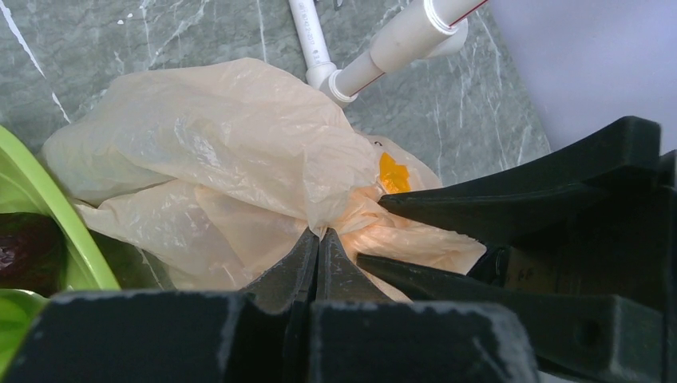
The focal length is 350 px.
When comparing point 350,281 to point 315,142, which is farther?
point 315,142

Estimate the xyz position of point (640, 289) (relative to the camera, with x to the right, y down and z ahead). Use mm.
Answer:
(89, 28, 100)

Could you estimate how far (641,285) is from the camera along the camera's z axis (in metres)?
0.10

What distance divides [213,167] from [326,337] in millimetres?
141

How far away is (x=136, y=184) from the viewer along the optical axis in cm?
19.1

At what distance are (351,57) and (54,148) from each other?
1.000 ft

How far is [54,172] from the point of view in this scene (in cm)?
19.7

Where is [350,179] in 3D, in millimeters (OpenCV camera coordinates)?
(6, -6, 147)

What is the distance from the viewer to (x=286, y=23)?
1.204 ft

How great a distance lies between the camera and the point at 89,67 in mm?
273

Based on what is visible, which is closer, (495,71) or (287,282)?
(287,282)

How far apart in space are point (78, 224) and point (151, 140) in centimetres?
7.3

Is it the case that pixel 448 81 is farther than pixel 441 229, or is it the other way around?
pixel 448 81

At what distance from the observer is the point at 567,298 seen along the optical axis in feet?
0.34

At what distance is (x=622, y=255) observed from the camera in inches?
4.34

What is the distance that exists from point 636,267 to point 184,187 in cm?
18.9

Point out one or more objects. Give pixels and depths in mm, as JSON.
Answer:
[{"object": "bag", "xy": [215, 136], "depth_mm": 155}]

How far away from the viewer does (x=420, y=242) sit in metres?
0.19
